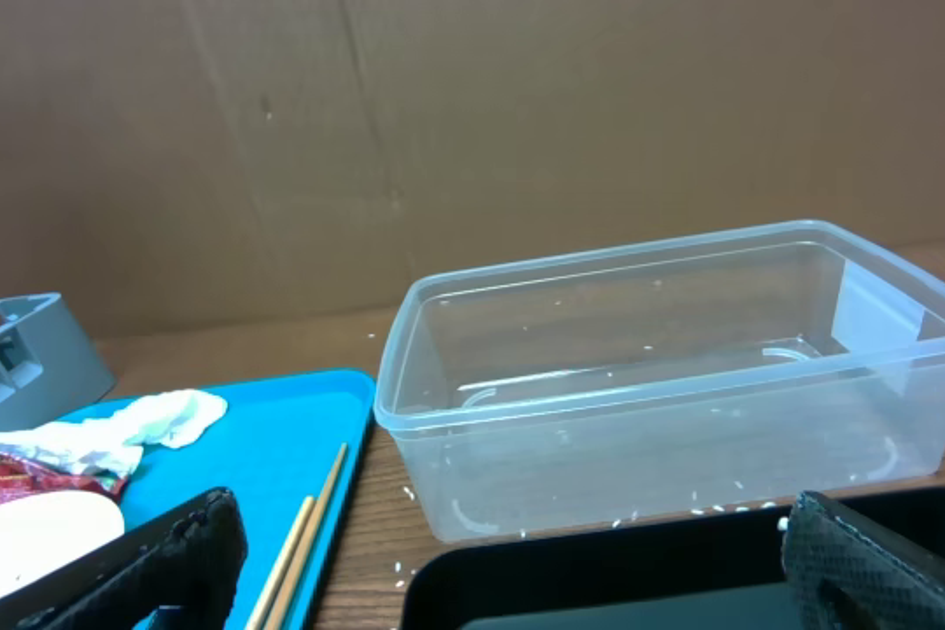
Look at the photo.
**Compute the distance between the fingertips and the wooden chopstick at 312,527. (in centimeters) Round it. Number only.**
29

